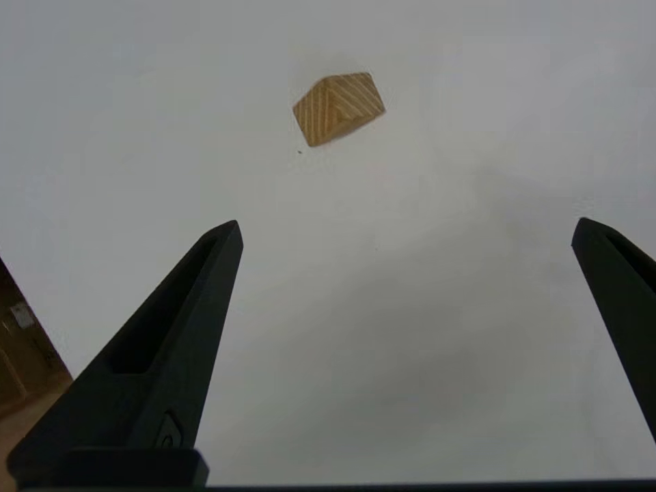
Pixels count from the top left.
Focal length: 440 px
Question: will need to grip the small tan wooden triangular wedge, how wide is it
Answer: Around 3.0 centimeters across.

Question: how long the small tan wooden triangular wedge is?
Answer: 4.7 centimeters.

